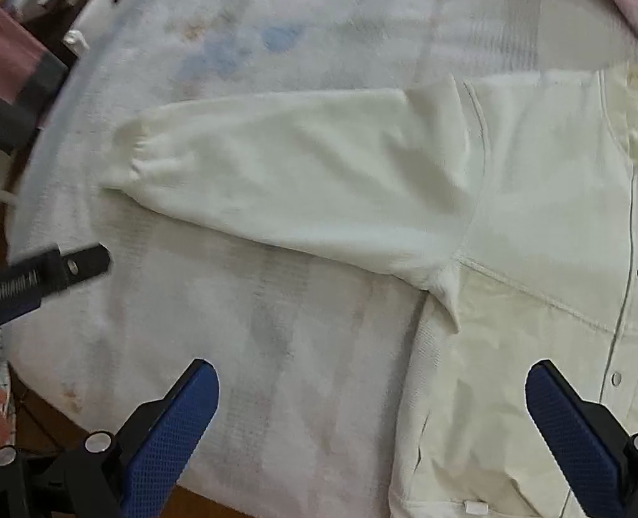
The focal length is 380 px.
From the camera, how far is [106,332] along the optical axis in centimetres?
45.3

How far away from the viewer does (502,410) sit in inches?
13.02

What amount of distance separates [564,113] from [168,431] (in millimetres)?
489

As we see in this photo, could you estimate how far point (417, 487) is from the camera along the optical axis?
0.330 m

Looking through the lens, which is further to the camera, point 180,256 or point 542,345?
point 180,256

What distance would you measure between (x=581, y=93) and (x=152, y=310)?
0.603 metres

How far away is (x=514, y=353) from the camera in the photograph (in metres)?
0.344

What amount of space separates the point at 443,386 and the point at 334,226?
201mm

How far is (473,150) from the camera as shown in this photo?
14.96 inches

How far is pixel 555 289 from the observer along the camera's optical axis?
1.119ft

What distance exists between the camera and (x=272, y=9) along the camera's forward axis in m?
0.489

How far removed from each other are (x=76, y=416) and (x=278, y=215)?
0.425 m

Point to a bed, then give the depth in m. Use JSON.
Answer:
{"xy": [308, 57], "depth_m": 0.458}

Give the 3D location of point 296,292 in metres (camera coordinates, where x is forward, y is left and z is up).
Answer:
(0.409, 0.024, -0.036)

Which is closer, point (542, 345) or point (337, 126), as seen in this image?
point (542, 345)

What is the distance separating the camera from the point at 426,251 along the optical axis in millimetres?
373

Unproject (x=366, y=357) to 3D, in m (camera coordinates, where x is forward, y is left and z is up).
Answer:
(0.381, -0.047, -0.101)
